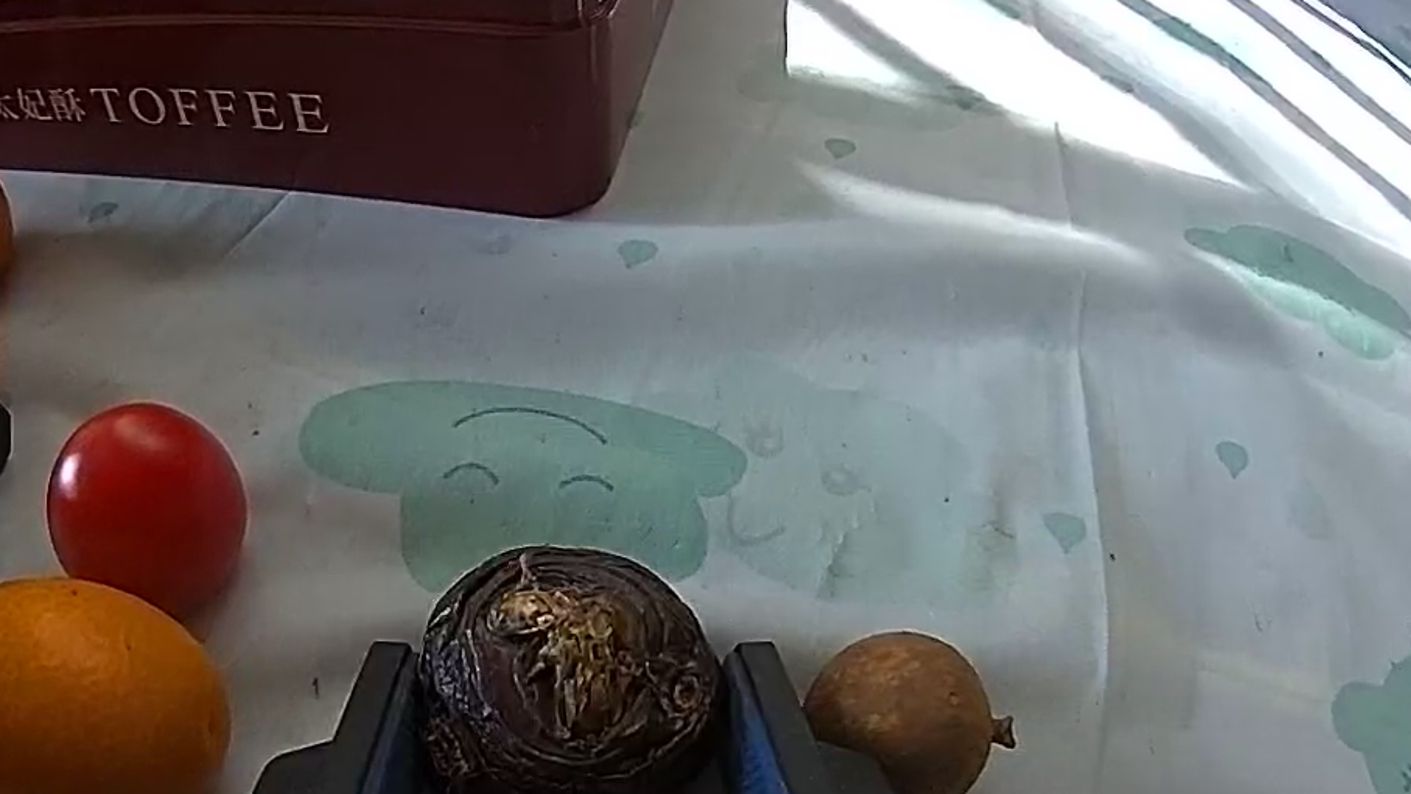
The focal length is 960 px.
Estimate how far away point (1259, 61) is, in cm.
26.4
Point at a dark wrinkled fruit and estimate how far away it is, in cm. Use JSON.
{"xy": [571, 690], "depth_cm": 10.3}
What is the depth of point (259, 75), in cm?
18.0
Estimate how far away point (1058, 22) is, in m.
0.26
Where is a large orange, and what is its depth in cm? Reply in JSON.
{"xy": [78, 718], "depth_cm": 9.7}
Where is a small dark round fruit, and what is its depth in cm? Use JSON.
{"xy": [899, 696], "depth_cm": 10.5}
